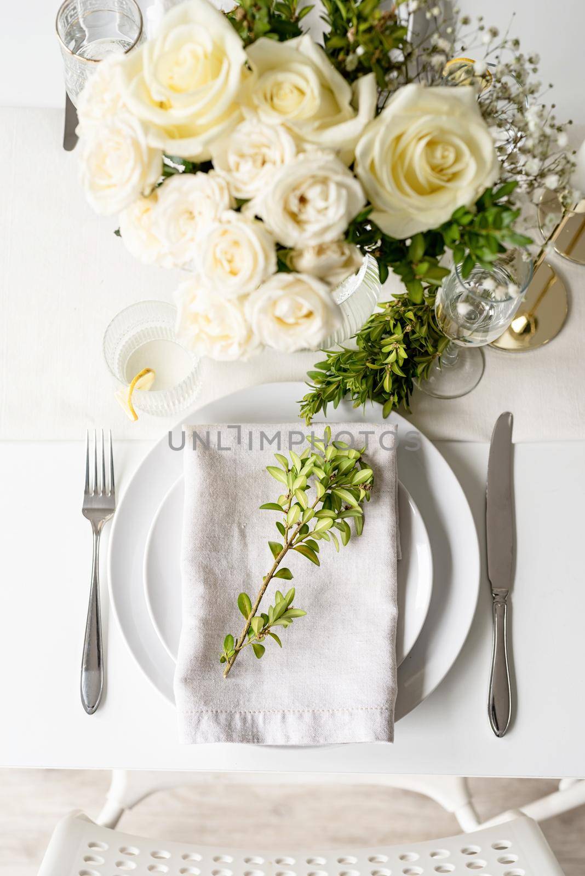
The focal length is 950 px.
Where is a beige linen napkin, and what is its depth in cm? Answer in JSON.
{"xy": [332, 597], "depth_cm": 67.6}
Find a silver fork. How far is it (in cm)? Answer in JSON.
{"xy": [96, 516], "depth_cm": 71.5}
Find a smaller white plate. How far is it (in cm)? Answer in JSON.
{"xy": [170, 572], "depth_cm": 69.4}
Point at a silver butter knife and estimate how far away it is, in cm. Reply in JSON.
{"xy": [501, 565], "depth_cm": 69.9}
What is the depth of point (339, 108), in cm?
48.6
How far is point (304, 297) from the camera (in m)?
0.479
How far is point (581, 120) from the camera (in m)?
0.766
